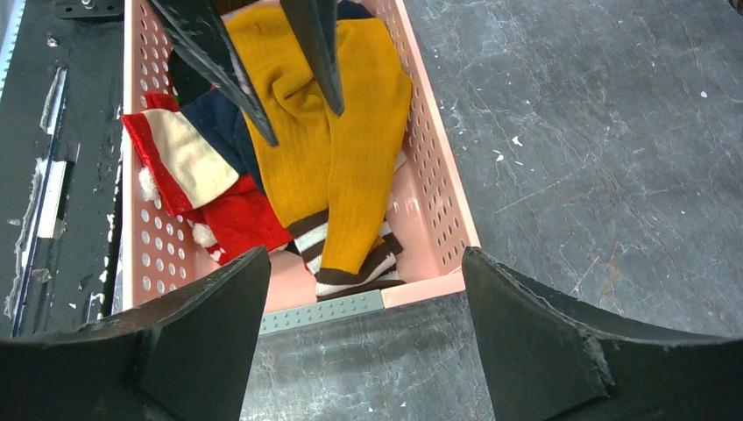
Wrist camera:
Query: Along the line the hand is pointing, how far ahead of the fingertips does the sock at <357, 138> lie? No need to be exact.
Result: 14 centimeters
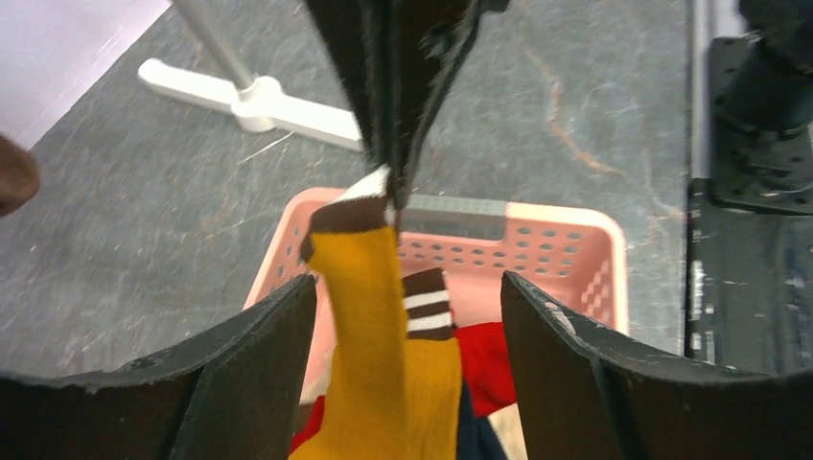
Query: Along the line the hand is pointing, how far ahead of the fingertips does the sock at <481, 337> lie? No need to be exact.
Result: 4 centimeters
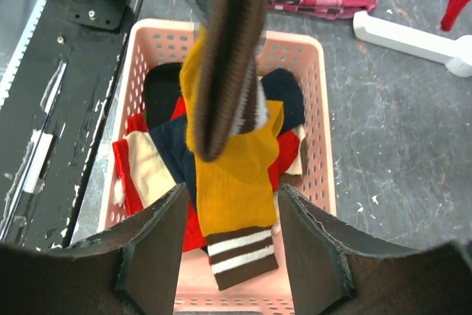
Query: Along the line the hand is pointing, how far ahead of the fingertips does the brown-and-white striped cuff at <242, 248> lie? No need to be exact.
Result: 3 centimeters
